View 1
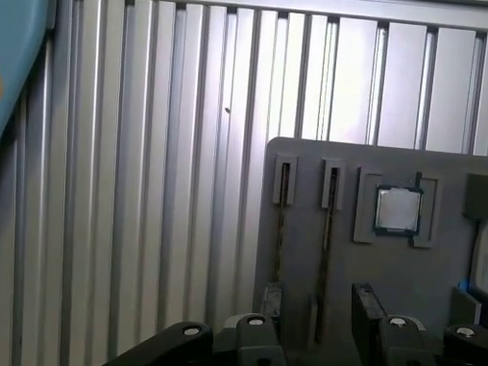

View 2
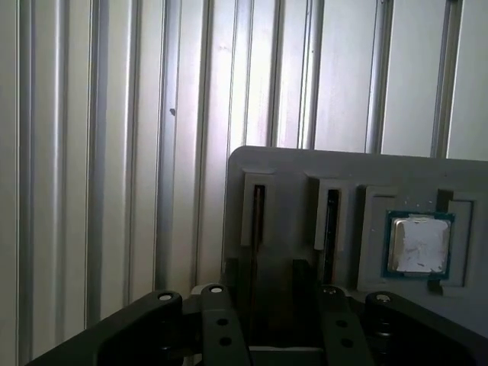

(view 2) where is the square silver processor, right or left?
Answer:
right
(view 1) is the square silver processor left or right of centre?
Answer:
right
